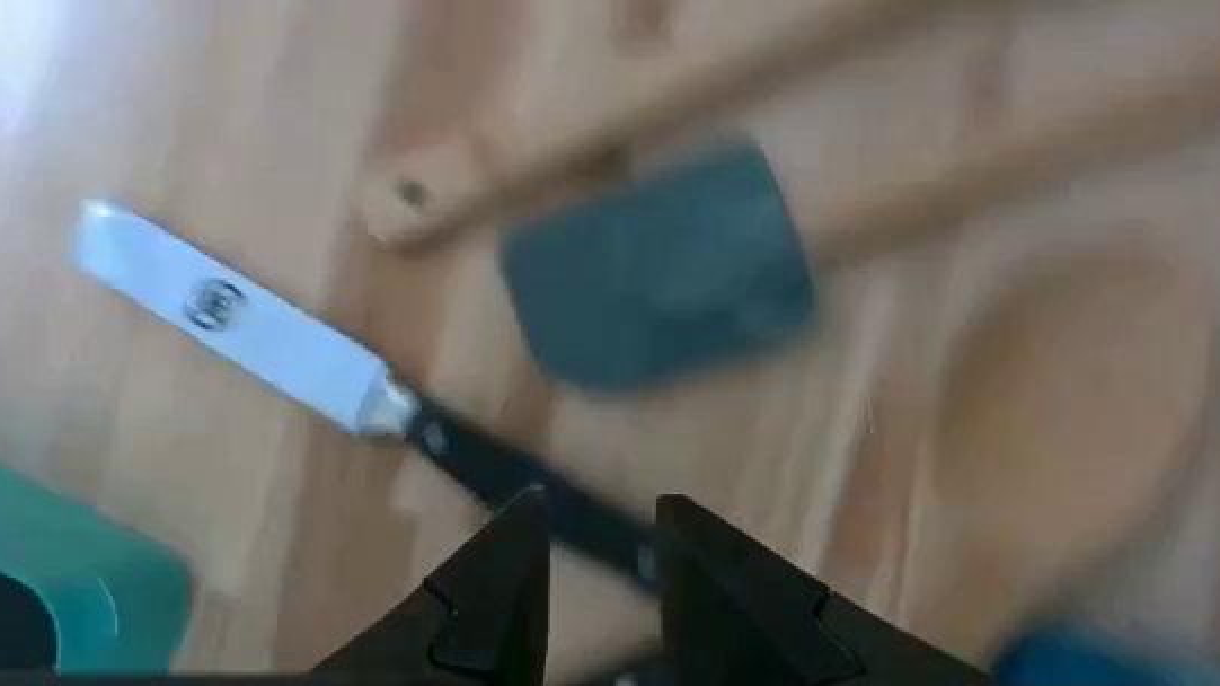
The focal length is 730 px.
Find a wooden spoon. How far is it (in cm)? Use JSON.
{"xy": [1079, 371], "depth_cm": 20.3}
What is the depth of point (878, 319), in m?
0.214
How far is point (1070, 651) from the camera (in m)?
0.196
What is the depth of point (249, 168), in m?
0.251
